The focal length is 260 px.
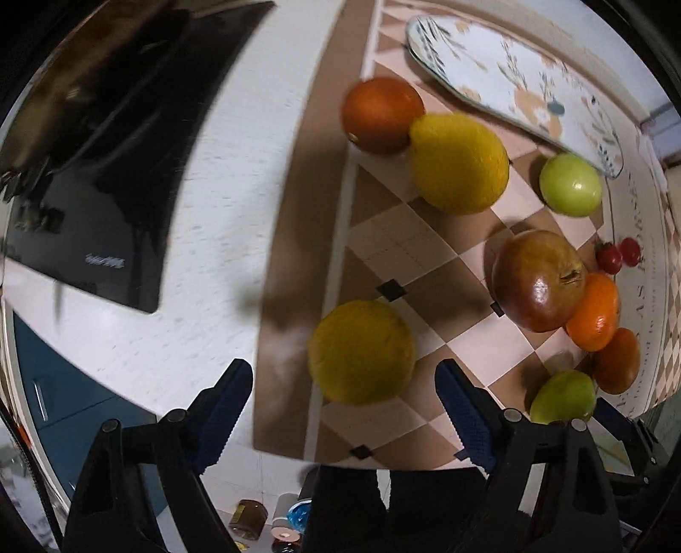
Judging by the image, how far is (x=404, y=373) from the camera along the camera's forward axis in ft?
0.381

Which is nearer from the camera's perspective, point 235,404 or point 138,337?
point 235,404

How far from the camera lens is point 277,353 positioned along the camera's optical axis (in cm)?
14.7

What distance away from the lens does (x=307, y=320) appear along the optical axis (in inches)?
5.80

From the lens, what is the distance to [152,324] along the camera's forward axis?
15.0cm

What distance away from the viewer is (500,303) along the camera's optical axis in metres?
0.131

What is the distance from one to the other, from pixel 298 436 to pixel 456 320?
0.123 meters

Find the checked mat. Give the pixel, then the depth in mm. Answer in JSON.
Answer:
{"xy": [383, 238], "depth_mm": 147}

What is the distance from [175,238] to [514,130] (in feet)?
0.881

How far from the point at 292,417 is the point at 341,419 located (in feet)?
0.100

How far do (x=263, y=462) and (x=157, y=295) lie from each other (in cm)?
101.5

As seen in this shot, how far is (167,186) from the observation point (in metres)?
0.149

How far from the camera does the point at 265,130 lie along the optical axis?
15.0 centimetres

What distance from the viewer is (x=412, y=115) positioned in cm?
10.7

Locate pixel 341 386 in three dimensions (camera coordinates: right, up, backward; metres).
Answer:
(-0.001, -0.044, -0.113)

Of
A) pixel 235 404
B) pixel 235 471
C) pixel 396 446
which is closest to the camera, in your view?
pixel 235 404

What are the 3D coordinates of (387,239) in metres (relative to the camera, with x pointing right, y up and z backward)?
(0.026, 0.028, -0.147)

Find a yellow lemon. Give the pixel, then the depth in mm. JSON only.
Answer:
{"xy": [361, 352], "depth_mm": 111}

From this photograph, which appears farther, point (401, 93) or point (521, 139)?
point (521, 139)
